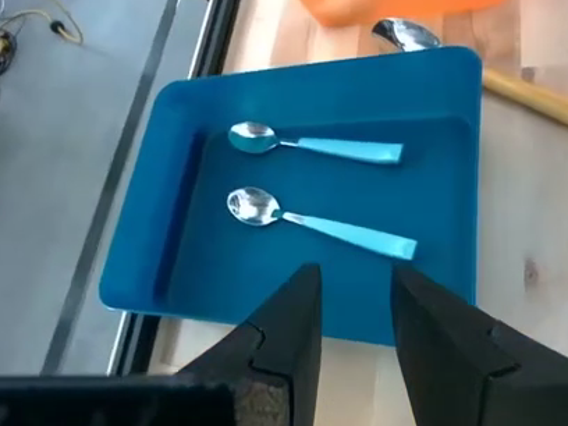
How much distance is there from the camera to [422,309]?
8.1 cm

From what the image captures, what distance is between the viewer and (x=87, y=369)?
148.6 cm

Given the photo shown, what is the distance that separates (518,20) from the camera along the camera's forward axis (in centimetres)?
33.1

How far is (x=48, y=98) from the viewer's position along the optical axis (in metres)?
2.116

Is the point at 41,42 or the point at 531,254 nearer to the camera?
the point at 531,254

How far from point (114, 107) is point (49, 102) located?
425 millimetres

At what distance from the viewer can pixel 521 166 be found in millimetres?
294

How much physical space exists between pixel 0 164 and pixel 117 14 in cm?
86.2

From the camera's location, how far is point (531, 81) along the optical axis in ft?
1.021

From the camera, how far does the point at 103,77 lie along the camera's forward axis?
199.7 cm

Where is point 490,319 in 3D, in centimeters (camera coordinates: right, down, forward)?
(3.5, 1.8, 7.3)

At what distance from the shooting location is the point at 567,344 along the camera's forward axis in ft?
0.817

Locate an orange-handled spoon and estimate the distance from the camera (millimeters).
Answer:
[563,106], 286 millimeters

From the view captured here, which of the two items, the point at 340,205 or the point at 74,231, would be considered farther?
the point at 74,231

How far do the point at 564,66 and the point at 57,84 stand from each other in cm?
225.4

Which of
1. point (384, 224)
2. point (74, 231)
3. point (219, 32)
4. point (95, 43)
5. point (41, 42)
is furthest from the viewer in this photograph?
point (41, 42)

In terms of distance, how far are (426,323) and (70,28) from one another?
257.5 centimetres

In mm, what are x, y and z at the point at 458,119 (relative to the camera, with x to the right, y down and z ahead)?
(130, -70, 323)
